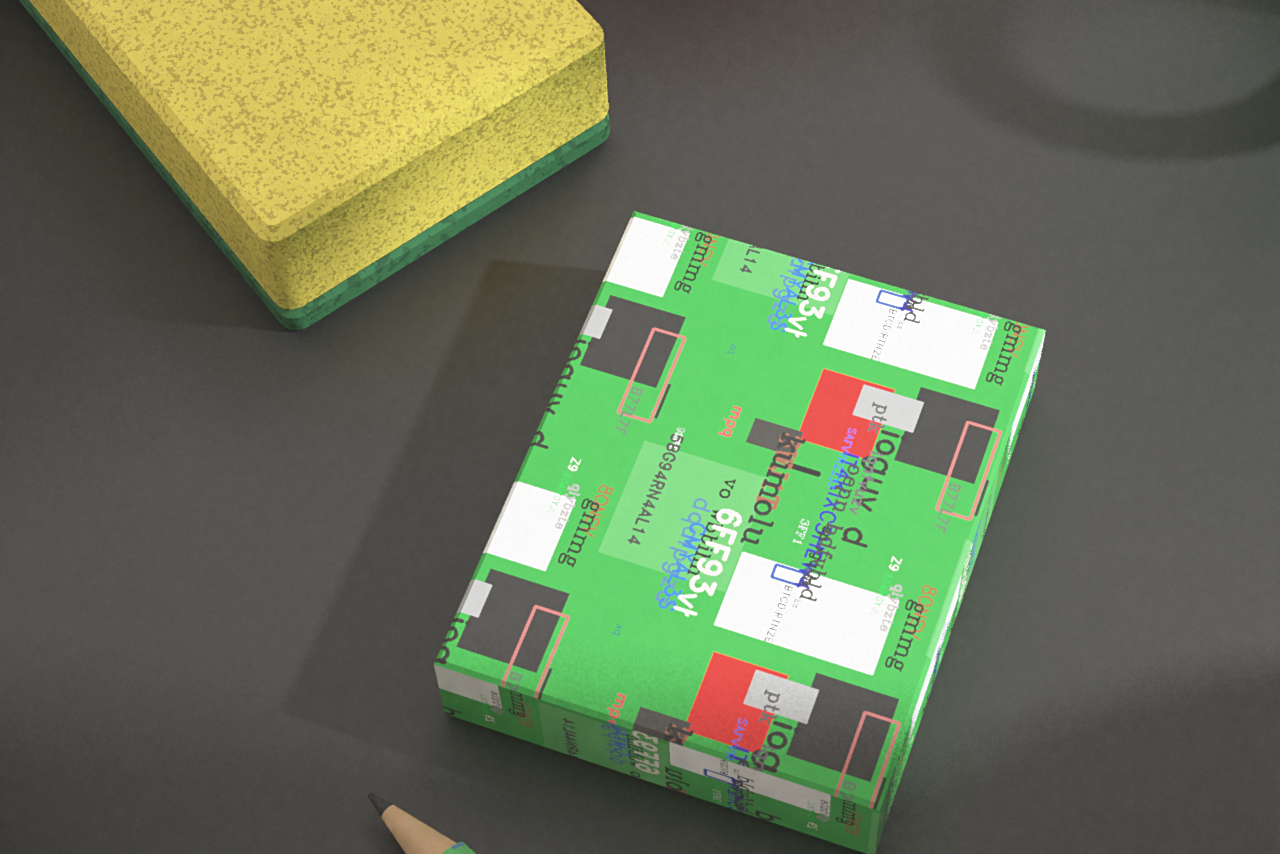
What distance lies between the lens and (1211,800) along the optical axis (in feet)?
1.453

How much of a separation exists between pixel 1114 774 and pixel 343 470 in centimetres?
14.2

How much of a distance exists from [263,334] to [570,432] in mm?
69

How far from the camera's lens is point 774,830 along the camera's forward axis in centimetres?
44.3

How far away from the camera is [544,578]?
0.443 meters

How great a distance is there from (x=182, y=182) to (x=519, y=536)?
0.101 meters

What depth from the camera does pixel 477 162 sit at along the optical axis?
0.487 m

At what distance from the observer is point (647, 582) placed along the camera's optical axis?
1.449ft

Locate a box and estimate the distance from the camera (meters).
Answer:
[744,530], 0.446 meters

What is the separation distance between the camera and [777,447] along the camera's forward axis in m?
0.453

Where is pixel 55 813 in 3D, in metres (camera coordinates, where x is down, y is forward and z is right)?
(0.063, 0.448, -0.096)

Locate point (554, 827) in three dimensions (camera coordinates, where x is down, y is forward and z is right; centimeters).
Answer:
(6.5, 44.4, -1.4)

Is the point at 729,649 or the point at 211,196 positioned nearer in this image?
the point at 729,649

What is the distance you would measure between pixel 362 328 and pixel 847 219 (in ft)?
0.298

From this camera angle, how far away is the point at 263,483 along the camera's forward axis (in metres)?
0.477

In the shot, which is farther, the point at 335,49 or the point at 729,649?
the point at 335,49

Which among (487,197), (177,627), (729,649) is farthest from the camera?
(487,197)

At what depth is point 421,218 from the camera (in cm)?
48.9
